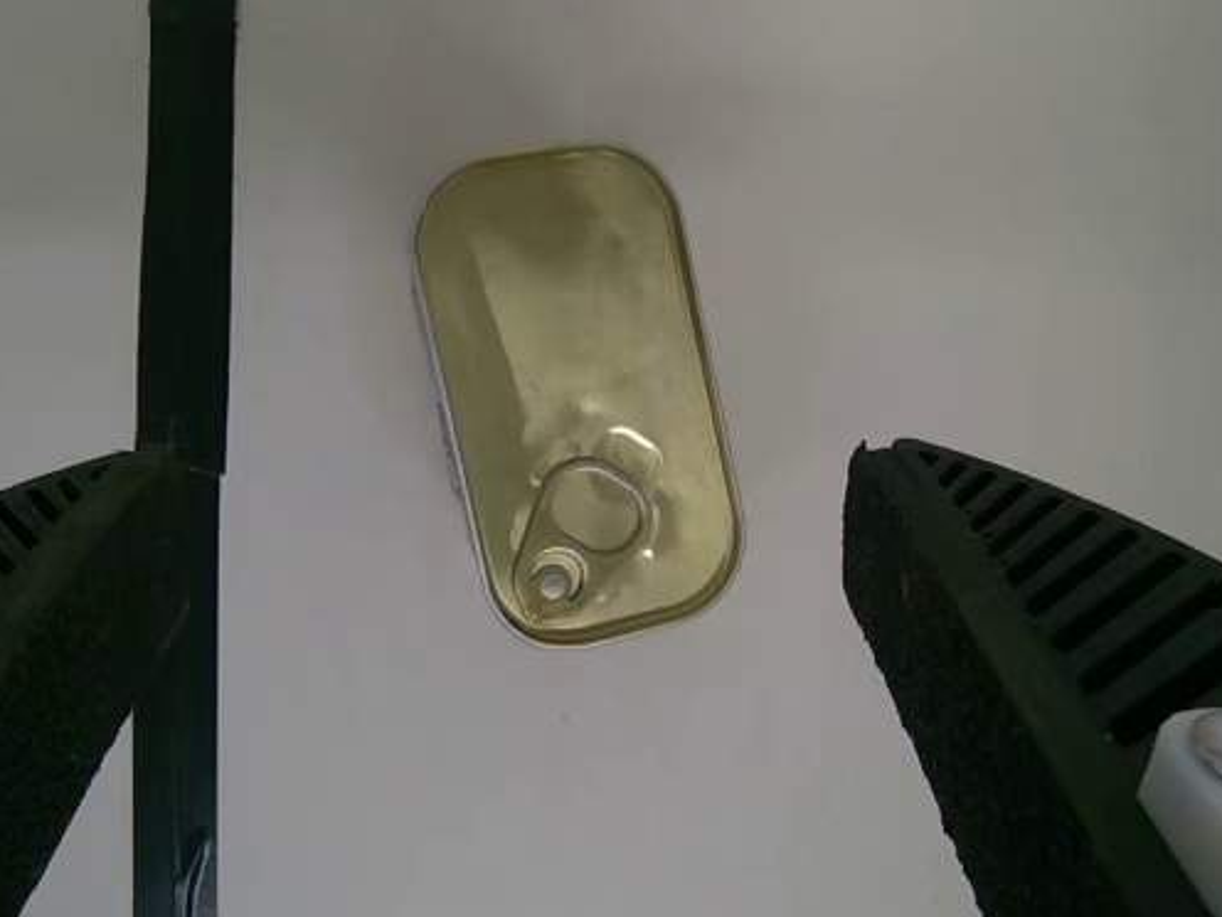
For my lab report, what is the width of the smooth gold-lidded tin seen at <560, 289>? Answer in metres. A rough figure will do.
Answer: about 0.06 metres
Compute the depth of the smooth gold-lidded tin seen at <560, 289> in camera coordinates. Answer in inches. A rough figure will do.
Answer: about 8 inches
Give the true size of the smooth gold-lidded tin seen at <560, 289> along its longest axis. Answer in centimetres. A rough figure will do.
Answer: about 10 centimetres
